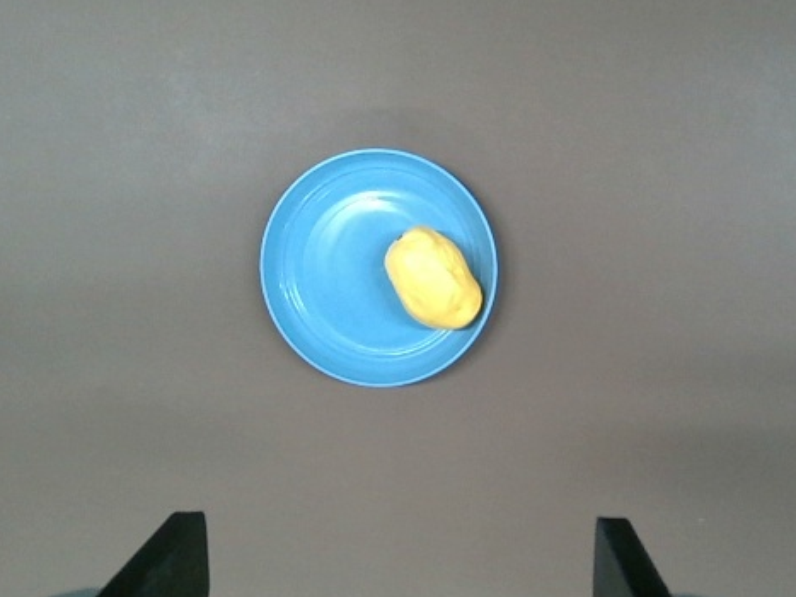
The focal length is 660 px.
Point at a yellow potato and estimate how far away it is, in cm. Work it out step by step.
Position in the image: (437, 287)
Edges: (406, 233), (460, 328)
Size in pixels = √((460 - 406)² + (328 - 233)²) = 109 px
Real size ≈ 8.8 cm
Distance = focal length · real size / size in pixels = 660 · 8.8 / 109 = 53.3 cm
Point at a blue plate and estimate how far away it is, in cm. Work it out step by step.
Position in the image: (331, 231)
Edges: (379, 149), (379, 386)
Size in pixels = 386 - 149 = 237 px
Real size ≈ 19.9 cm
Distance = focal length · real size / size in pixels = 660 · 19.9 / 237 = 55.4 cm
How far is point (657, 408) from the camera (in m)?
0.57
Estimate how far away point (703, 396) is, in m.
0.56
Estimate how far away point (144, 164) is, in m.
0.58
